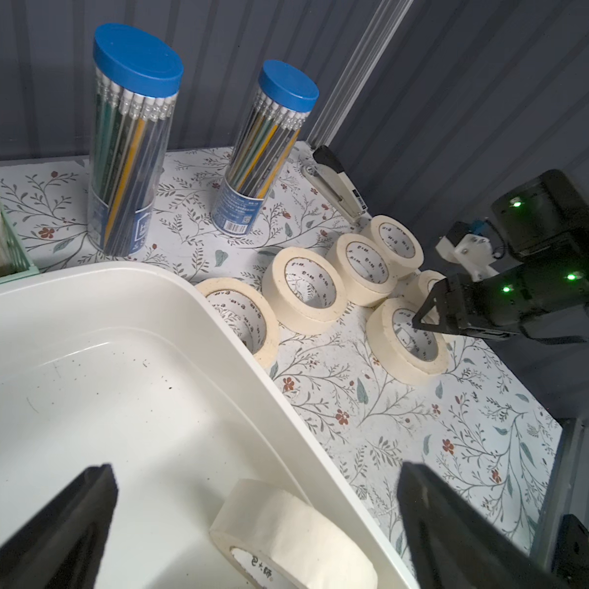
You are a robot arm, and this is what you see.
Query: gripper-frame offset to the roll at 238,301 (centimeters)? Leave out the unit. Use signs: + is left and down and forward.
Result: [1.6, 9.9, 28.8]
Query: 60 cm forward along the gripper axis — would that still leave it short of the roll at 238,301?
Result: No.
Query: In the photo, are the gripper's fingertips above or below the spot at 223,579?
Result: Above.
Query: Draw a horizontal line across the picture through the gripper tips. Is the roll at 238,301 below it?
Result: No.
